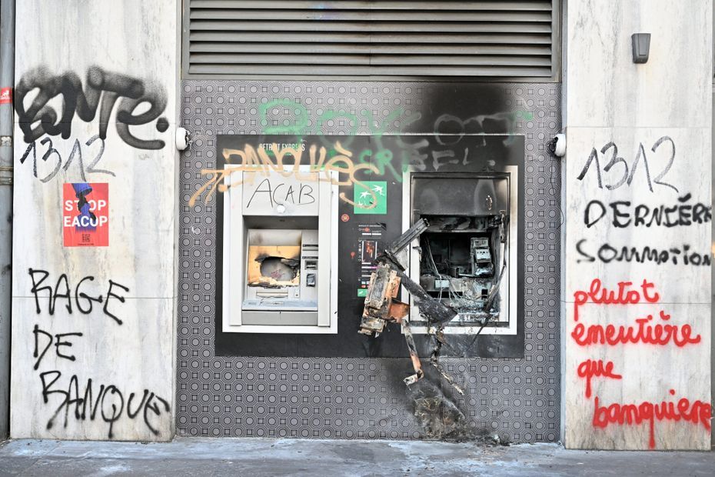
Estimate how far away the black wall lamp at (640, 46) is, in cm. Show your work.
Endpoints: (640, 33), (640, 64)
Physical size ≈ 25.8 cm
Size in pixels = 64 − 33 = 31 px
Focal length ≈ 680 px
Depth = focal length × physical size / size in pixels = 680 × 25.8 / 31 = 565.9 cm
